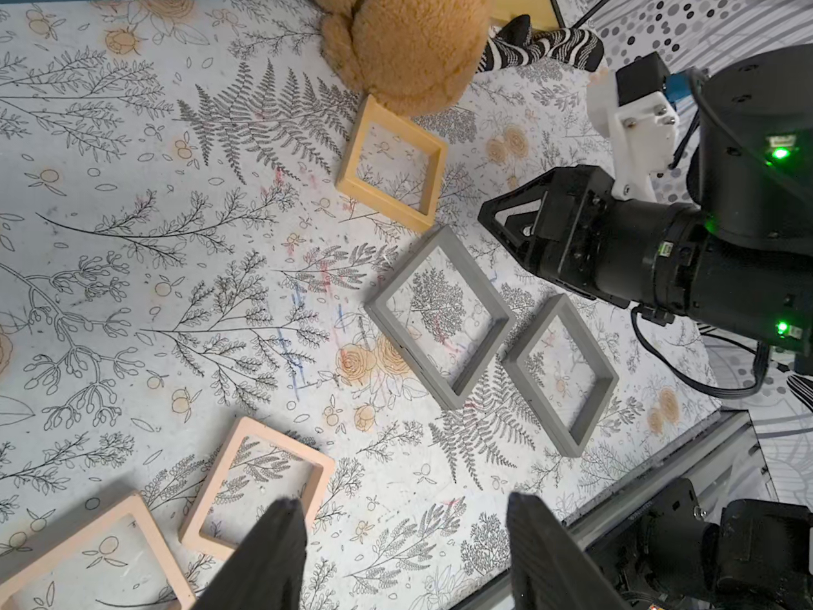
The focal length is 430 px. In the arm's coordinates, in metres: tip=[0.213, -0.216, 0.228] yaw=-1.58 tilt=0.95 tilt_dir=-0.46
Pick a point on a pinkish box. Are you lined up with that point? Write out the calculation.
Pinkish box: pixel (257, 490)
Going straight down, the gripper lands at: (221, 465)
Offset right in the picture ≈ 0.026 m
Offset up in the picture ≈ -0.016 m
Picture right, in the arm's axes = (cos(yaw), sin(yaw)) = (cos(-1.58), sin(-1.58)) = (-0.009, -1.000)
Picture up, in the arm's axes = (-sin(yaw), cos(yaw)) = (1.000, -0.009)
Move = offset right × picture right + offset up × picture up = 0.026 × (-0.009, -1.000) + (-0.016) × (1.000, -0.009) = (-0.016, -0.026) m
Goal = tip + move = (0.213, -0.216) + (-0.016, -0.026) = (0.197, -0.242) m
Distance to move = √((-0.016)² + (-0.026)²) = 0.031 m
Lined up (within 0.02 m)? 0.031 ≥ 0.02, so no
